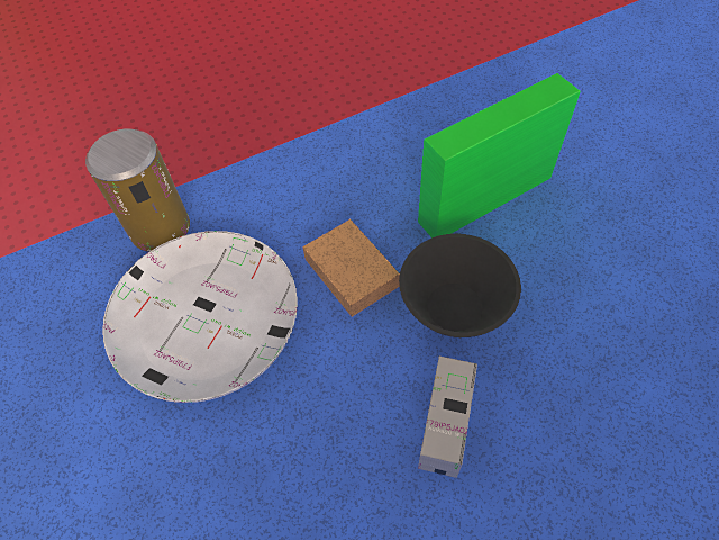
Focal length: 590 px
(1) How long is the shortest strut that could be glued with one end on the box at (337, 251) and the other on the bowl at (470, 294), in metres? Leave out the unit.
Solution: 0.015
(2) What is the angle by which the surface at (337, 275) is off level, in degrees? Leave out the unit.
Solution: 0
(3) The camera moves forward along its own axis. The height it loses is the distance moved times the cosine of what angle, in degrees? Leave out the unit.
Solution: 33
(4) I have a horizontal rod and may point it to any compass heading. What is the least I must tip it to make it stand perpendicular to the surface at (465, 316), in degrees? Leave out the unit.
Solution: 90
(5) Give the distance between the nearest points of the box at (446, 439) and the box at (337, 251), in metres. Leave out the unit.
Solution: 0.096
